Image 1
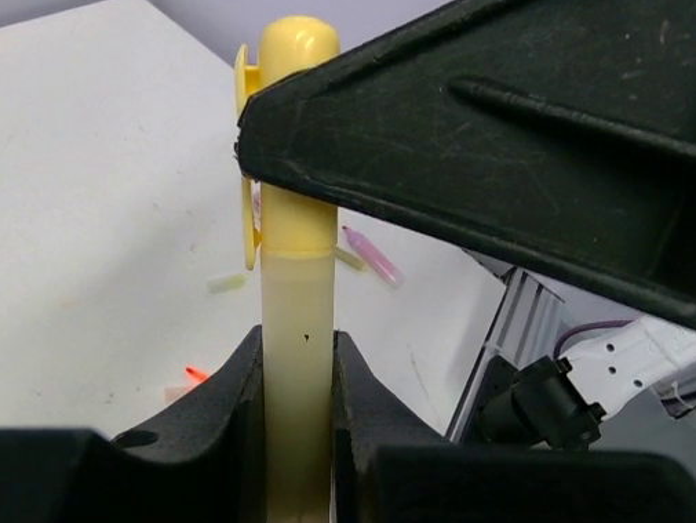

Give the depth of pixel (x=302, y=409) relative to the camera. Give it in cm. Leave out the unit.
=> 10
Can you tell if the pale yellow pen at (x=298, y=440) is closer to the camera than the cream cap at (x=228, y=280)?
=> Yep.
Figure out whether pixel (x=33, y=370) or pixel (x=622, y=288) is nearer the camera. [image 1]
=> pixel (x=622, y=288)
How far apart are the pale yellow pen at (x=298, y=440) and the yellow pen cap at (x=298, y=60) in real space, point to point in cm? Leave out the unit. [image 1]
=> 7
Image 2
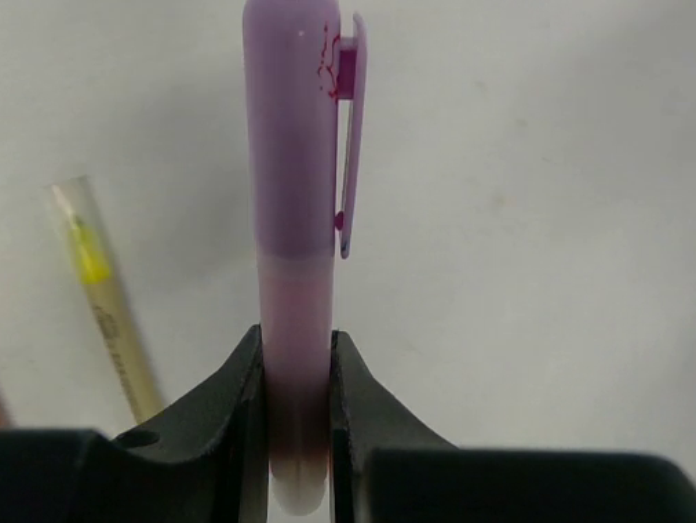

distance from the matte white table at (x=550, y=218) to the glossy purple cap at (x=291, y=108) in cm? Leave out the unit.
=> 29
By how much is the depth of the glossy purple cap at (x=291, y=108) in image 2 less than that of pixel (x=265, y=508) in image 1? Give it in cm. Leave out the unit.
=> 3
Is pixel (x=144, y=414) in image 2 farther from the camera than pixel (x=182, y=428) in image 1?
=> Yep.
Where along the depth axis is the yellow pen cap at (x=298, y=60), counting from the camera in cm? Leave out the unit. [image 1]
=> 9
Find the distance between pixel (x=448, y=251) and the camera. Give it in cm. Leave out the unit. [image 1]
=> 78
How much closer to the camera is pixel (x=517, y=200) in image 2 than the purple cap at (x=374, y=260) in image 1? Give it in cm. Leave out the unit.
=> 36
